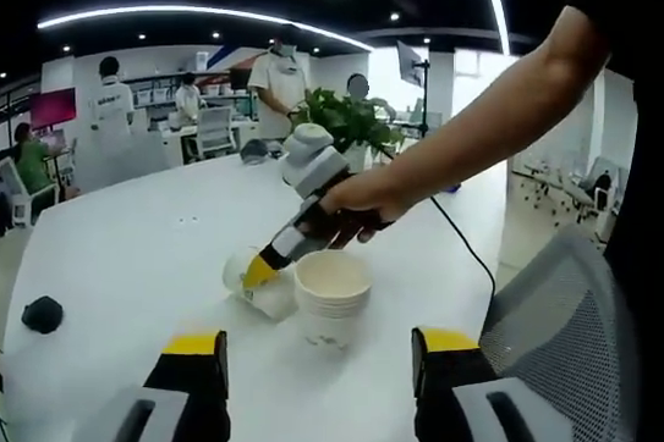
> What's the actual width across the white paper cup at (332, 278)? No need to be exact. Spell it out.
Six centimetres
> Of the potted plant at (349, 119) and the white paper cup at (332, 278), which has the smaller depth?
The white paper cup
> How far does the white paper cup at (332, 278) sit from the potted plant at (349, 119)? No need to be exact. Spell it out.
Sixty-seven centimetres
